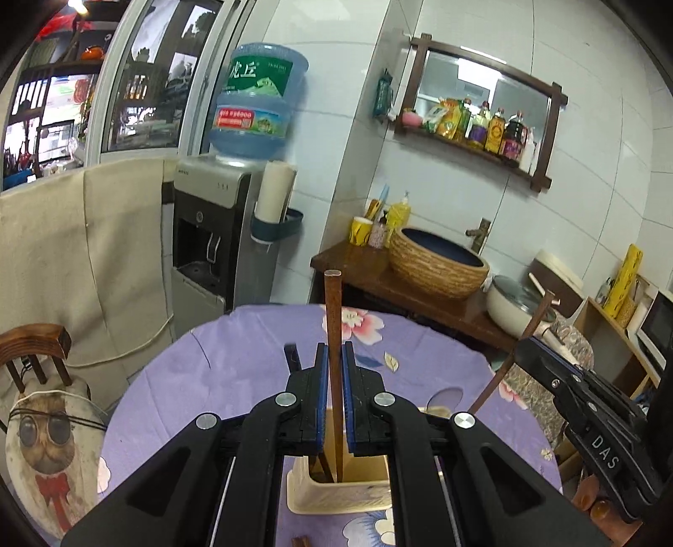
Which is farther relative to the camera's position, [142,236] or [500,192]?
[500,192]

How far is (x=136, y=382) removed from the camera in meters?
0.277

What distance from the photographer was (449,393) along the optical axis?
0.434m

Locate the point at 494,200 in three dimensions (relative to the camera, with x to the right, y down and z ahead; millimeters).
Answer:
(697, -365, 942)

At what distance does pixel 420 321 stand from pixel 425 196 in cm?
59.0

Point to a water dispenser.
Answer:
(215, 236)

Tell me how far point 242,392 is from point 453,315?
0.642 m

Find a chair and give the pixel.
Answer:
(38, 349)

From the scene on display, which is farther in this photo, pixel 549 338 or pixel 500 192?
pixel 500 192

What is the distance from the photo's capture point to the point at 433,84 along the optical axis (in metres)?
0.853

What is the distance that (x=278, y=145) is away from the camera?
0.736 metres

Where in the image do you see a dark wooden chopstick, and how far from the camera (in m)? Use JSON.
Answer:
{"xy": [332, 320], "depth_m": 0.113}

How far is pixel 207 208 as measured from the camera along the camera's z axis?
0.679 meters

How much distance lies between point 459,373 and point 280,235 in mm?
604

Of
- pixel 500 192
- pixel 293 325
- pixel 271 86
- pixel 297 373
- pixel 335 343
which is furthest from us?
pixel 500 192

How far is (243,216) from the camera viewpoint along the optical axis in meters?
0.690

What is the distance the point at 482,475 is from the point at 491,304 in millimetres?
851

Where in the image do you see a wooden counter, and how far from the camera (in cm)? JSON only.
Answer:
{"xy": [404, 290], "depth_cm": 79.9}

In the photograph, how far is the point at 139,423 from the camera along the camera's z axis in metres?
0.227

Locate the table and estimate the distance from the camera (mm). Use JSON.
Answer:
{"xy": [236, 362], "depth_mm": 381}

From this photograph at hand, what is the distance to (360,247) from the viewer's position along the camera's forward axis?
105.6 cm

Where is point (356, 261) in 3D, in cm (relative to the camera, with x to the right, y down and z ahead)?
(7.3, -7.7, 91.5)

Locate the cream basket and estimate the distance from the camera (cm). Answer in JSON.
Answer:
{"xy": [337, 492], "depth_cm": 14.8}
